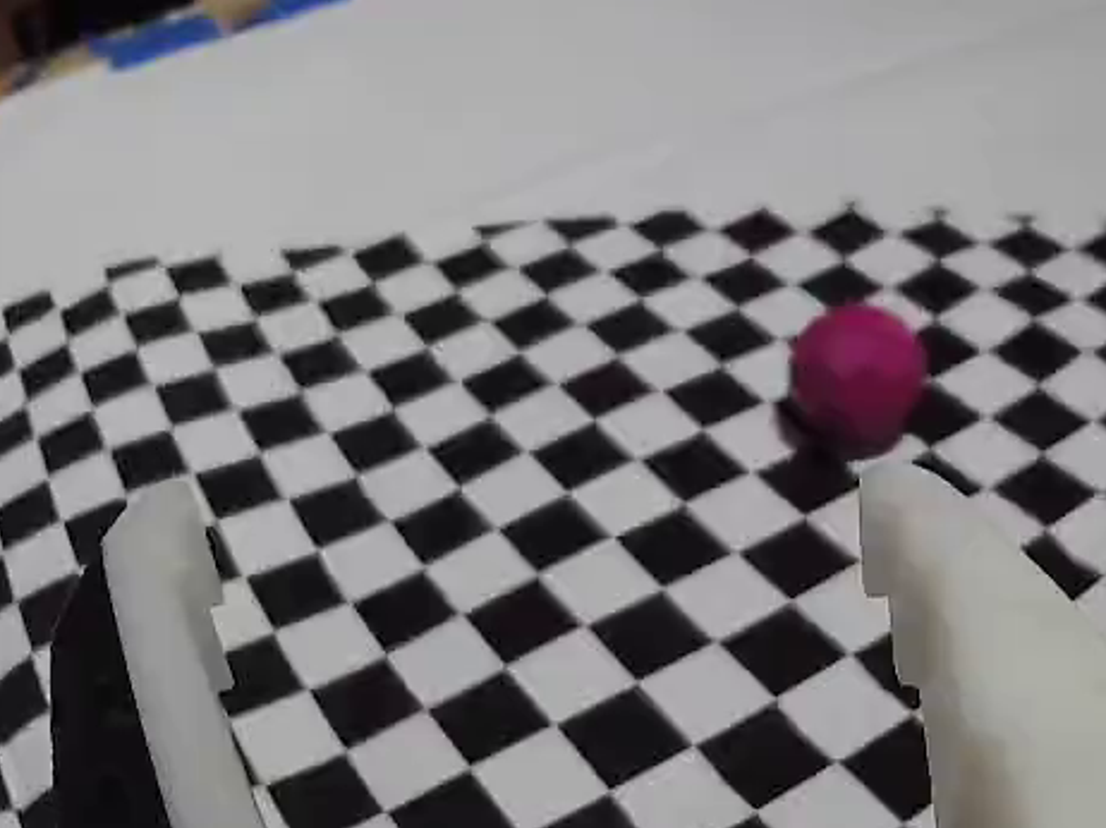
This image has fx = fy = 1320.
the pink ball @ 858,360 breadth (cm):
3.2
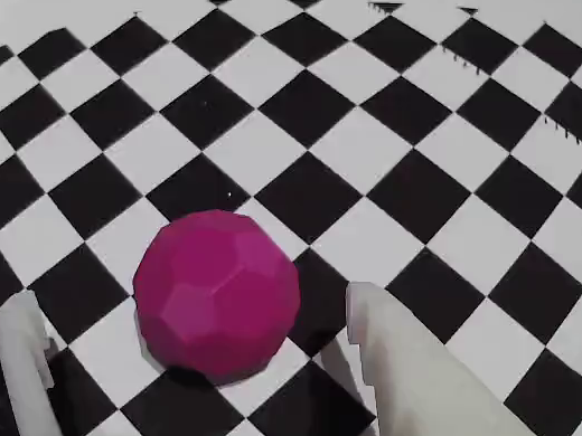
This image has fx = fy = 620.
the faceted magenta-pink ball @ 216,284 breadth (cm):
3.2
